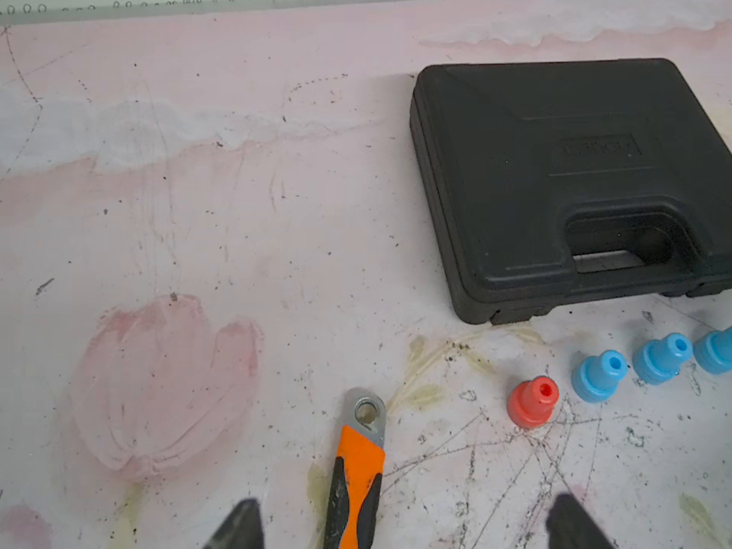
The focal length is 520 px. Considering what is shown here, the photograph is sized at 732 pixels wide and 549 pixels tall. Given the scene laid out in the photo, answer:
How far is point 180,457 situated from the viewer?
0.32 metres

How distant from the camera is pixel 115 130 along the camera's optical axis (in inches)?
16.56

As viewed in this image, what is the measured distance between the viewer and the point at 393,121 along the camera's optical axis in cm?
44.5

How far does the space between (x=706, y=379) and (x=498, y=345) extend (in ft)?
0.50

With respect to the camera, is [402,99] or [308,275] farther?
[402,99]

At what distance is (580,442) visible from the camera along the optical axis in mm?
331

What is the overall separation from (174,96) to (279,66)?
9.3 centimetres

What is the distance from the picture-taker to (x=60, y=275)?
36.4 centimetres

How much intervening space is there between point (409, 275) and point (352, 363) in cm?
7.4

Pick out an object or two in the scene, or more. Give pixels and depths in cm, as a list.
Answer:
- closed black case (587, 175): 34.7 cm
- orange-handled wrench (349, 544): 28.8 cm

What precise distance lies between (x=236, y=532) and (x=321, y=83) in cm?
42.1

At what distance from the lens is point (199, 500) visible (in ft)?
1.01

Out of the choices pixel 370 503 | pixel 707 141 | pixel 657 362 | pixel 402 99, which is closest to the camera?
pixel 370 503

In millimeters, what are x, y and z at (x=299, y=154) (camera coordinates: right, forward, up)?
(-53, 421, 92)

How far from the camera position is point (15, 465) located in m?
0.31

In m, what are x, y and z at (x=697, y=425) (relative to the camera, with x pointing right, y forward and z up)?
(0.224, 0.339, -0.095)

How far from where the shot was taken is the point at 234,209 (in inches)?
15.54

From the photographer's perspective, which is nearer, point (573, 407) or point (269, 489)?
point (269, 489)
